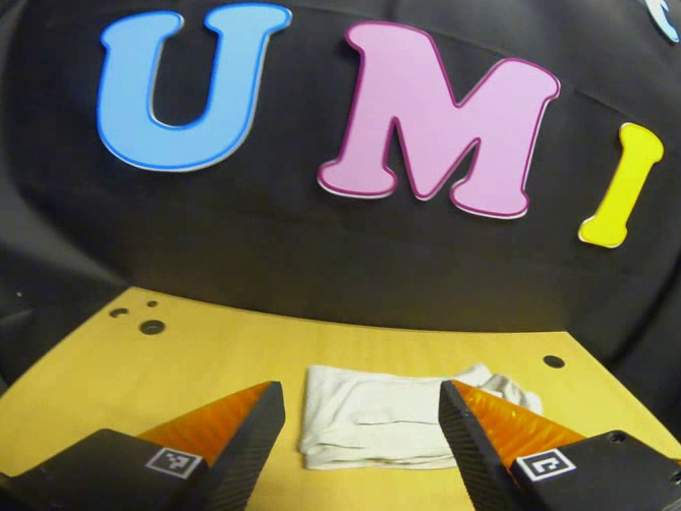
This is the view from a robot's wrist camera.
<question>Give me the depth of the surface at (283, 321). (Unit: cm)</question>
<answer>65.5 cm</answer>
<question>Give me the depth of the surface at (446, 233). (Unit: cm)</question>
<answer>52.1 cm</answer>
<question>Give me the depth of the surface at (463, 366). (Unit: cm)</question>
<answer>56.4 cm</answer>
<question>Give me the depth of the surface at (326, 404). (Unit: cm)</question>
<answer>43.6 cm</answer>
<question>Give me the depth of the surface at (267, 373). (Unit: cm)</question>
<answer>50.0 cm</answer>
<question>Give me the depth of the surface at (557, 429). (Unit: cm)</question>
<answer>8.4 cm</answer>
